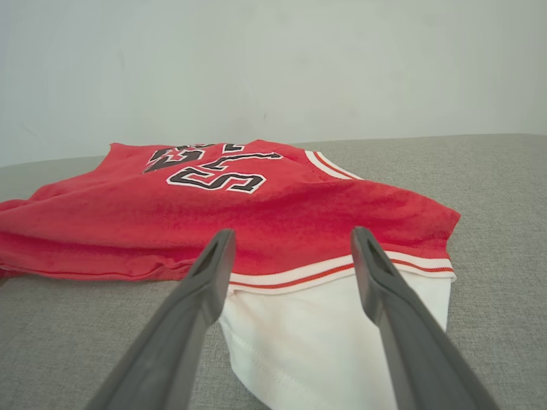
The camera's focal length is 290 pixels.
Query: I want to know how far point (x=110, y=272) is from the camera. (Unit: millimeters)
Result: 224 mm.
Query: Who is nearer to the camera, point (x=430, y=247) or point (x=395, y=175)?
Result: Point (x=430, y=247).
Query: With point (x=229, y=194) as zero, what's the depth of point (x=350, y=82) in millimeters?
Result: 342 mm.
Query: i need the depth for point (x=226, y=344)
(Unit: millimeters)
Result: 180 mm.
